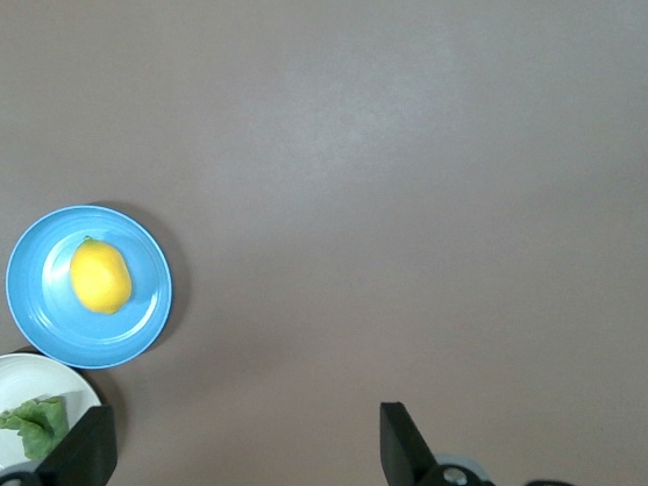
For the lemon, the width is 0.079 m.
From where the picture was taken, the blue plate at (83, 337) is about 0.559 m away.
